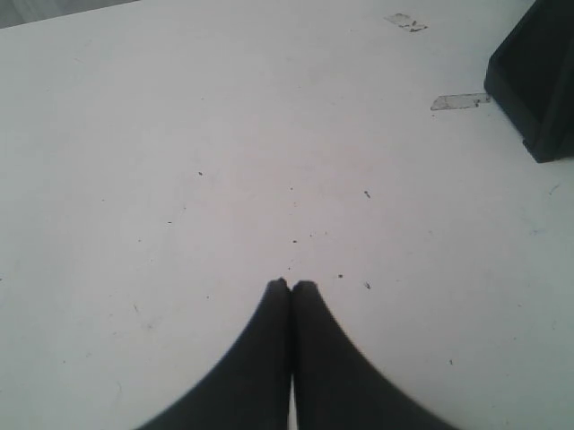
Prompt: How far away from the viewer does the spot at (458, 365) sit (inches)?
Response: Approx. 9.2 inches.

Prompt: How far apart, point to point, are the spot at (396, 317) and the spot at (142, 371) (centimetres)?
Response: Approx. 14.9 centimetres.

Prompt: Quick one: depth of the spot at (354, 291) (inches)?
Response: Approx. 10.8 inches.

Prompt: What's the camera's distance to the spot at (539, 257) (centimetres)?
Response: Approx. 27.9 centimetres.

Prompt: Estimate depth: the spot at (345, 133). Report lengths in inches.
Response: Approx. 15.5 inches.

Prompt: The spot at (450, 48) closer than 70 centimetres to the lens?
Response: Yes.

